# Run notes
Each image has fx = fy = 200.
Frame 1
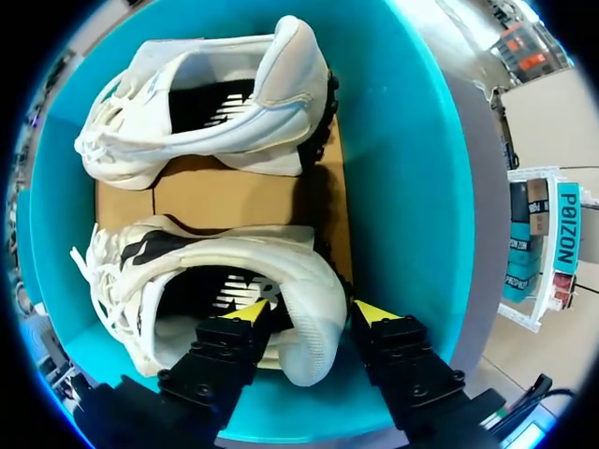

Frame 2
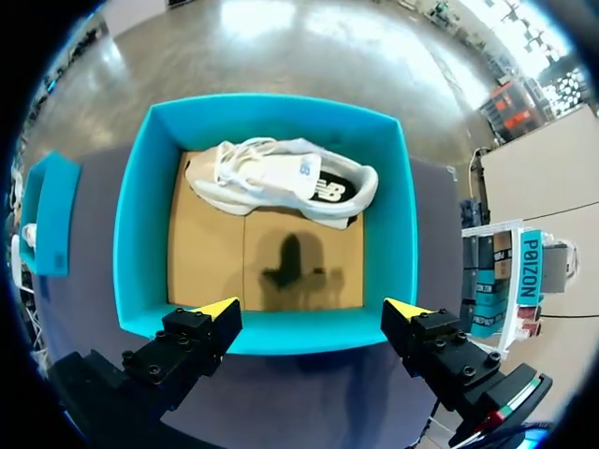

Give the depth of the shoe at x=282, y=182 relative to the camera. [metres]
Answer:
Somewhere near 0.232 m.
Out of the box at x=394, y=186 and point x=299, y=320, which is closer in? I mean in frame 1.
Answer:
The closer one is point x=299, y=320.
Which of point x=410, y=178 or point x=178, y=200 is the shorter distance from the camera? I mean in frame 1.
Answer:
Point x=410, y=178 is in front.
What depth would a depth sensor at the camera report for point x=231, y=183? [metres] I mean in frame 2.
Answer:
Maybe 0.238 m.
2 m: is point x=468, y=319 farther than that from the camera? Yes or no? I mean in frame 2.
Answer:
No.
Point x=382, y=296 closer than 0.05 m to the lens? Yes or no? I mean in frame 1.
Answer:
No.
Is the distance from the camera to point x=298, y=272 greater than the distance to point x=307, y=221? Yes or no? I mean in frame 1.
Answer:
No.
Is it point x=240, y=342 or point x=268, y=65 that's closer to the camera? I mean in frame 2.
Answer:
It looks like point x=240, y=342 is nearer.
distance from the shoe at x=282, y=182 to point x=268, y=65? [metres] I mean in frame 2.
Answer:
It's about 1.756 m.
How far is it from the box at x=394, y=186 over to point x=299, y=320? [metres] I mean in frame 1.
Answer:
Around 0.078 m, point to point.
